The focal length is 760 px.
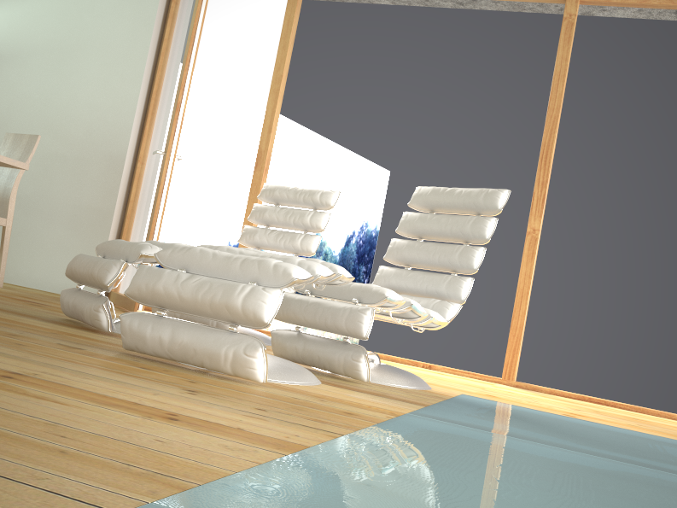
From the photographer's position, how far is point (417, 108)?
491 cm

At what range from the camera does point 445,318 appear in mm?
3290

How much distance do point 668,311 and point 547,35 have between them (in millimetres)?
1840

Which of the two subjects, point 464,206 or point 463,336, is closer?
point 464,206

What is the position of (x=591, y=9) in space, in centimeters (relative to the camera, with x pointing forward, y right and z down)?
(464, 156, -151)

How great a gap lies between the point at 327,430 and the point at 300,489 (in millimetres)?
583

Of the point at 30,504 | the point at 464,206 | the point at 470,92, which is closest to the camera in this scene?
the point at 30,504

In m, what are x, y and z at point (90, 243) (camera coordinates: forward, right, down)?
(5.38, -1.75, -0.07)

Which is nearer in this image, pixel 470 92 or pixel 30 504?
pixel 30 504

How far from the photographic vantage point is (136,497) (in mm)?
972

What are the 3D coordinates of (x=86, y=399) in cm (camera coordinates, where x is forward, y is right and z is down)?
(158, -52, 30)

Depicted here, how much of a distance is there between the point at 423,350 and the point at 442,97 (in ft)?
5.33

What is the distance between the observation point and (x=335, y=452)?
150cm

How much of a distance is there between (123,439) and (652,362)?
12.2 feet

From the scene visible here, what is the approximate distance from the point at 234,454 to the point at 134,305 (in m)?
3.44

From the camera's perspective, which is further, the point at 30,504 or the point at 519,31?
the point at 519,31

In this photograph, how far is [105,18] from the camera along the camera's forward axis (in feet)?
18.3

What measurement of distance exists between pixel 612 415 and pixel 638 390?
26.4 inches

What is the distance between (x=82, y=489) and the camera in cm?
96

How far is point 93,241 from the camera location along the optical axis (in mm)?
5381

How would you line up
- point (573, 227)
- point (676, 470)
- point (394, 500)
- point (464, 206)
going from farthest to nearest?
point (573, 227) > point (464, 206) > point (676, 470) > point (394, 500)

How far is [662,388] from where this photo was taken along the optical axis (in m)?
4.26

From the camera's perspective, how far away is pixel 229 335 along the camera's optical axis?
7.67ft
